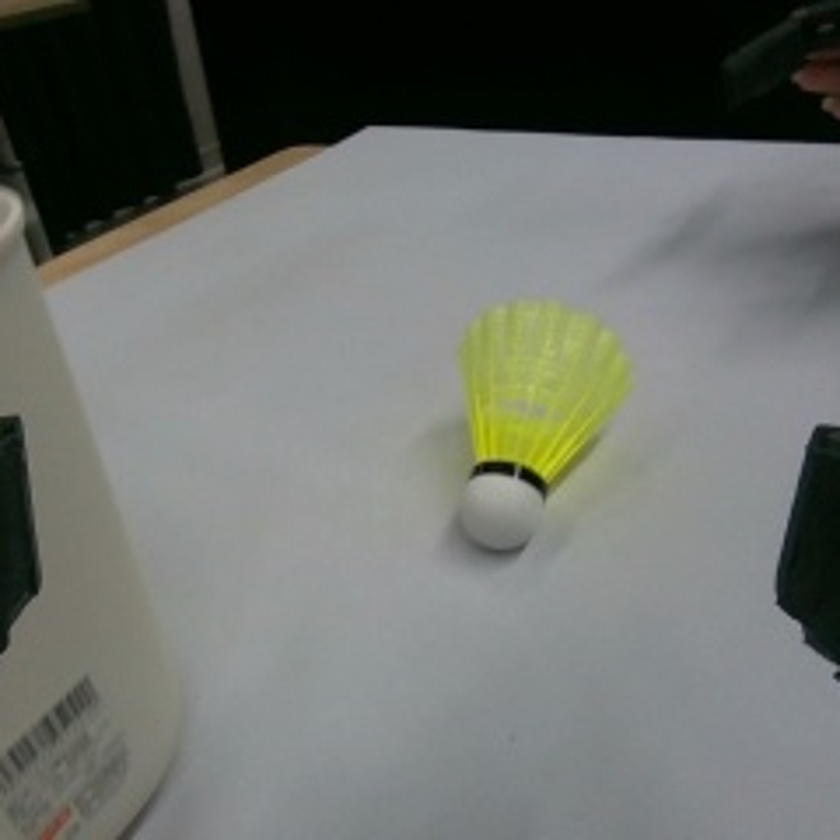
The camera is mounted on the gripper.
In this image, the depth of the shuttlecock at <544, 362> is roughly 26.5cm.
End to end, the shuttlecock at <544, 362> spans about 7.1cm.
